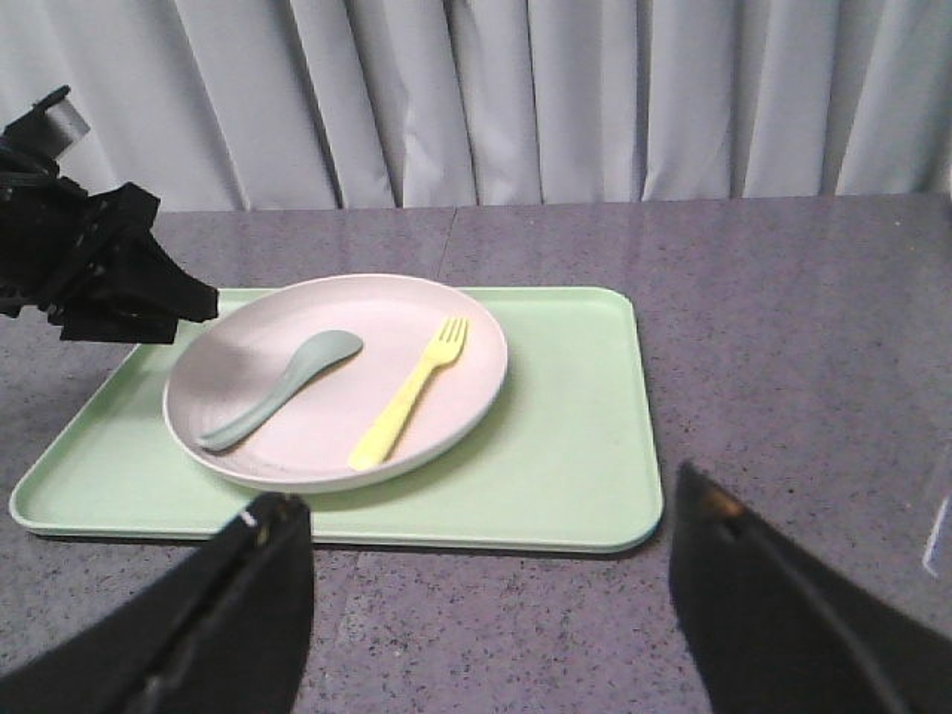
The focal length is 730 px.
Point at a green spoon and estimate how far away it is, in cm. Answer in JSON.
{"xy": [322, 350], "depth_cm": 52.4}
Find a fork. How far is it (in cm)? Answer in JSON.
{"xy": [444, 348], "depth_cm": 53.1}
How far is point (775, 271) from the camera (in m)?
0.621
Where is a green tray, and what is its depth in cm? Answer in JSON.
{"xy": [554, 472], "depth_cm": 43.3}
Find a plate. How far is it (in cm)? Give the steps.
Position in the image: (299, 452)
Opposite edges: (167, 425), (505, 341)
Apparent span = √((505 - 167)² + (425 - 341)²) = 348 px
Physical span ≈ 22.0 cm
Distance from the camera = focal length · physical span / apparent span = 730 · 22.0 / 348 = 46.1 cm
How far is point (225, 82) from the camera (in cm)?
72.6
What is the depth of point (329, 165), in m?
0.789
